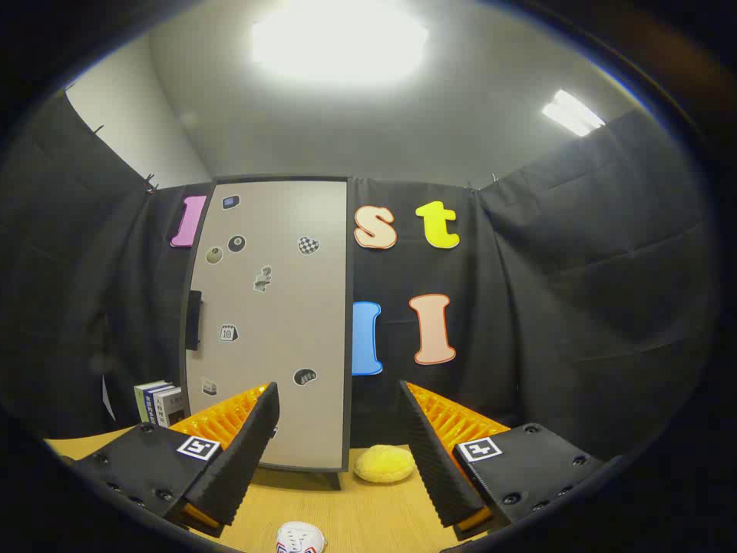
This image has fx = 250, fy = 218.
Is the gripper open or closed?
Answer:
The gripper is open.
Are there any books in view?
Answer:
Yes, on the left.
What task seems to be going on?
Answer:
Possibly opening the cabinet door
What's farther from the viewpoint: pixel <431, 284> or the dark handle near <194, 319>?
Answer:
pixel <431, 284>
Is the distance from the camera to pixel <187, 306> greater than the distance to pixel <558, 273>?
Answer:
no
Quick check: how far is the dark handle near <194, 319> from the cabinet near <279, 307>?
Answer:
19.9 cm
From this vantage point, how far off is the cabinet near <279, 307>?
Answer:
49.4 cm
